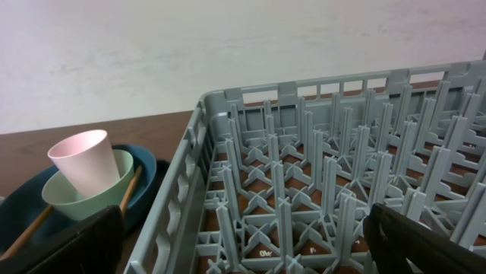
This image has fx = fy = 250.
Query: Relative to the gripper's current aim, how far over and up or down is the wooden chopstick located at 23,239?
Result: 23.1 cm left, then 13.6 cm down
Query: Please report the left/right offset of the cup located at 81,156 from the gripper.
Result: 20.5 cm left
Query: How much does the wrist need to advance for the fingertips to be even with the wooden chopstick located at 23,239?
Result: ~11.7 cm
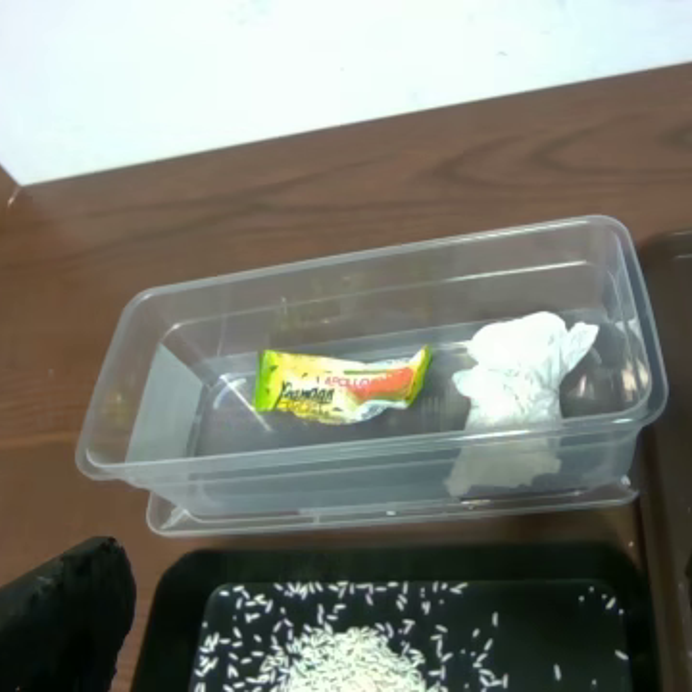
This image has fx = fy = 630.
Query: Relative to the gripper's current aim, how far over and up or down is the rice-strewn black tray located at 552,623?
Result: 7.9 cm right, then 20.7 cm down
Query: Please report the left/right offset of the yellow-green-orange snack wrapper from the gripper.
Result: 5.0 cm left
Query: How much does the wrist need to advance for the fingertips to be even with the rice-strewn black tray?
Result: ~16.3 cm
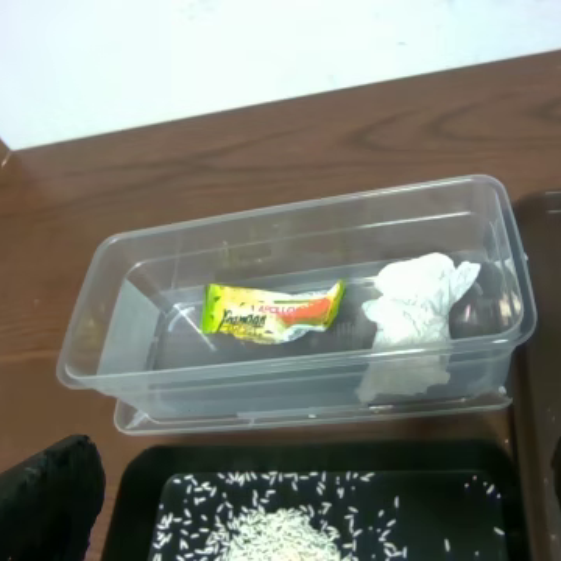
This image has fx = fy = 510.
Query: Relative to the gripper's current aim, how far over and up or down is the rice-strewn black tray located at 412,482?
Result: 6.1 cm right, then 20.4 cm down
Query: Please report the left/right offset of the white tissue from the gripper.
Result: 7.7 cm right
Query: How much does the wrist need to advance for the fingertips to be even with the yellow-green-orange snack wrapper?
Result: ~29.8 cm
